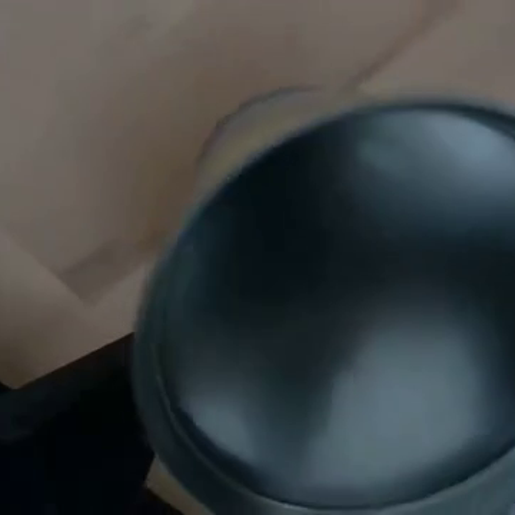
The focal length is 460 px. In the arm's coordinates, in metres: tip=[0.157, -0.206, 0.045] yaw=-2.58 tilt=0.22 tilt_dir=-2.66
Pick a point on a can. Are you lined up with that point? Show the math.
Can: pixel (394, 299)
Spot straight below the gripper: (353, 342)
Error right in the picture ≈ -0.004 m
Error up in the picture ≈ 0.026 m
Picture right, in the arm's axes = (cos(yaw), sin(yaw)) = (cos(-2.58), sin(-2.58)) = (-0.846, -0.533)
Picture up, in the arm's axes = (-sin(yaw), cos(yaw)) = (0.533, -0.846)
Move = error right × picture right + error up × picture up = -0.004 × (-0.846, -0.533) + 0.026 × (0.533, -0.846) = (0.017, -0.020) m
Target = tip + move = (0.157, -0.206) + (0.017, -0.020) = (0.174, -0.226) m
Length of the move = √(0.017² + (-0.020)²) = 0.026 m
Lined up (within 0.02 m)? 0.026 ≥ 0.02, so no
